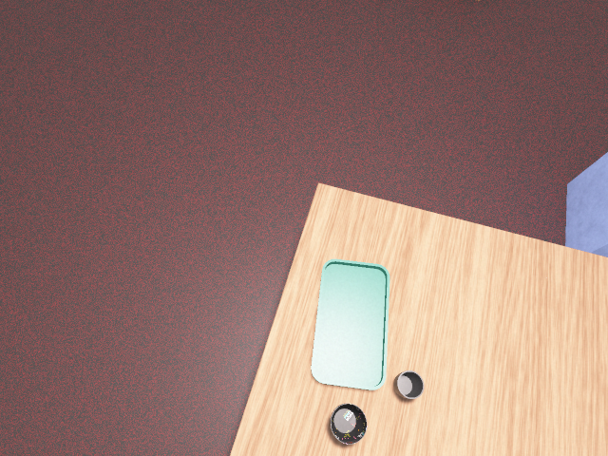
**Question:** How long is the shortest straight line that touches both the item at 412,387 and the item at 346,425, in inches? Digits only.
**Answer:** 3.8

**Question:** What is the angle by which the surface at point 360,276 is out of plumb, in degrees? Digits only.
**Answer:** 90

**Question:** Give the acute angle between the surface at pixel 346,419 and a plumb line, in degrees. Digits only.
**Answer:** 90

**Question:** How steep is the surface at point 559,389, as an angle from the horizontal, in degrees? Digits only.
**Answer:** 0

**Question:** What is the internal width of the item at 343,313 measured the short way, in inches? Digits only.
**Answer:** 6.6

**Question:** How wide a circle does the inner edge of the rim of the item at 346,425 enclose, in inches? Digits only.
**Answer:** 3.0

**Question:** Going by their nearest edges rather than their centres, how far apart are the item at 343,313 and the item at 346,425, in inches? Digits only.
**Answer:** 1.5

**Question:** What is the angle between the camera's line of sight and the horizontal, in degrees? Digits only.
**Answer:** 67

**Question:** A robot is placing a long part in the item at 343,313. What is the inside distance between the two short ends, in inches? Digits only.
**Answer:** 11.9

